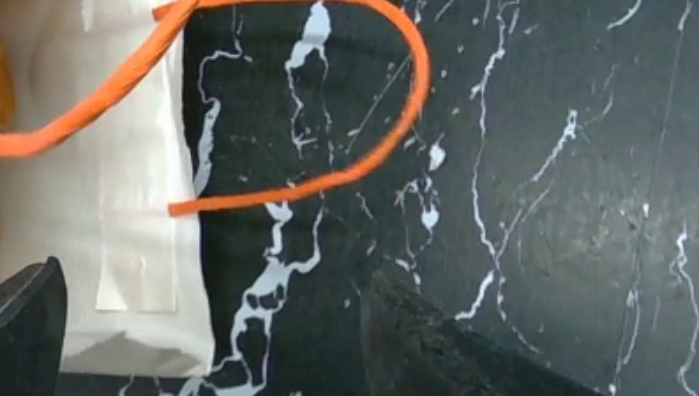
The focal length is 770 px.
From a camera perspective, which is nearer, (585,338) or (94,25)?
(585,338)

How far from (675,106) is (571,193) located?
0.140 feet

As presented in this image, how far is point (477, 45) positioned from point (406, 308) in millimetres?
184

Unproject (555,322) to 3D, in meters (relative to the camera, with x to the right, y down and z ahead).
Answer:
(0.067, 0.042, 0.269)

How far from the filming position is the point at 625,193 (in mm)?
270

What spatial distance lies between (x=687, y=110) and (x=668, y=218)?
3.6cm

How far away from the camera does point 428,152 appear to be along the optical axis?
28.6cm

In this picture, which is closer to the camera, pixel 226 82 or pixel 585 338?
pixel 585 338

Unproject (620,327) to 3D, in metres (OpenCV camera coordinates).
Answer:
(0.086, 0.042, 0.265)

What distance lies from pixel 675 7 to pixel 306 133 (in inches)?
5.19

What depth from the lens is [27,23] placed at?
12.38 inches

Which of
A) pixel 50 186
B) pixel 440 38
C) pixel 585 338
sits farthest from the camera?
pixel 50 186

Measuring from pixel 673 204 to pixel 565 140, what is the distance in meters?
0.039

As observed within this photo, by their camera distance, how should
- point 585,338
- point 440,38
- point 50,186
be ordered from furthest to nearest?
point 50,186, point 440,38, point 585,338

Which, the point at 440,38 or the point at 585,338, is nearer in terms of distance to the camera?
the point at 585,338

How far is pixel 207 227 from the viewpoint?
0.989ft

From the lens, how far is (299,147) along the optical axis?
0.297 metres

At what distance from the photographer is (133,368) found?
0.932 feet

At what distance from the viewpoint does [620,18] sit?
0.908ft

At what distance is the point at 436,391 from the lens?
0.098m

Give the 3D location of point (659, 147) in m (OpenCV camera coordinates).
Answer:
(0.099, -0.016, 0.269)

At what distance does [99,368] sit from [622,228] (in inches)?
7.62

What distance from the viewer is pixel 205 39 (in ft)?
1.021
